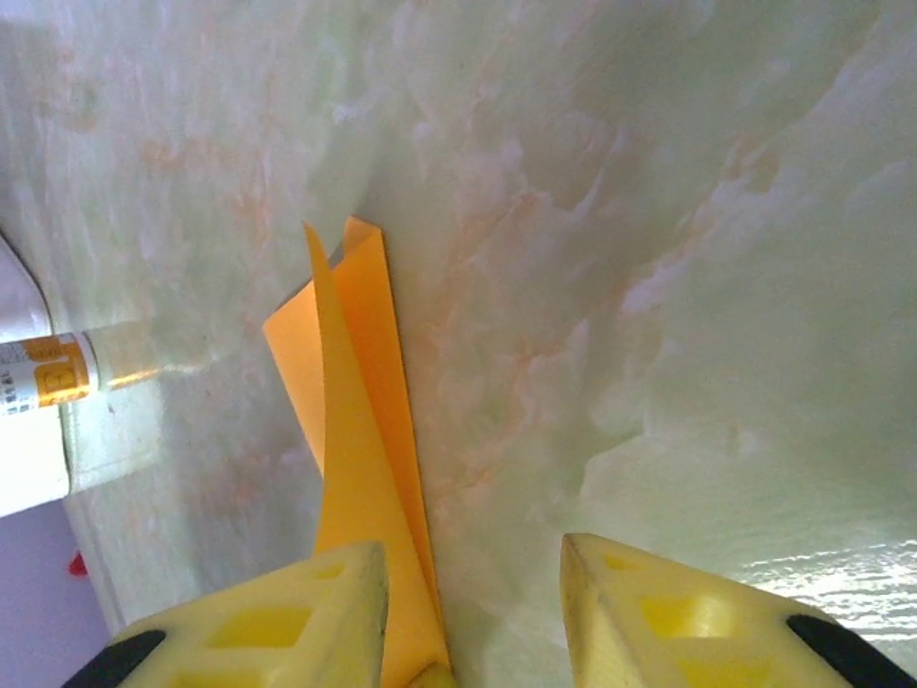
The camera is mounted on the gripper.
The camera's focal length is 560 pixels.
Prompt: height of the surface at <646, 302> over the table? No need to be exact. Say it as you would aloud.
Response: Zero centimetres.

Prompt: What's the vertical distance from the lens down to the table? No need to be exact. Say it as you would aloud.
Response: Eleven centimetres.

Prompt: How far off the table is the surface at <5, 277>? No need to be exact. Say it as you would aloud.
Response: Two centimetres.

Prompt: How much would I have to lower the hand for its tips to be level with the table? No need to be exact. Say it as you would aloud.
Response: Five centimetres.

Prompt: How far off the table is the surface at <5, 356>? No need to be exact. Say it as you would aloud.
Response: Five centimetres.

